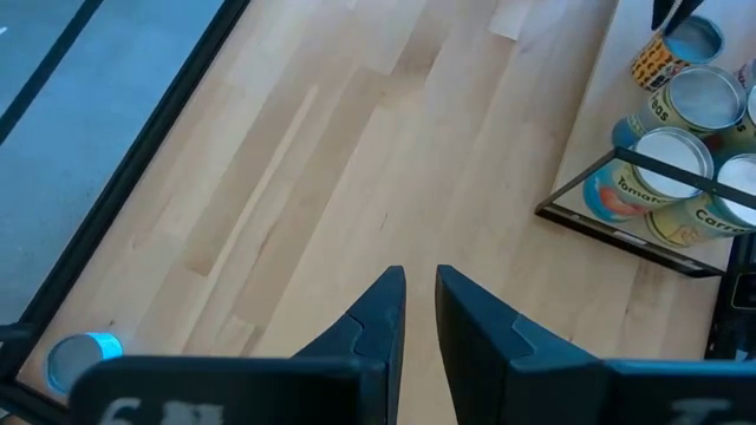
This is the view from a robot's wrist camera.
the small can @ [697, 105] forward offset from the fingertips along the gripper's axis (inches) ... 11
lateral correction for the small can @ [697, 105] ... right
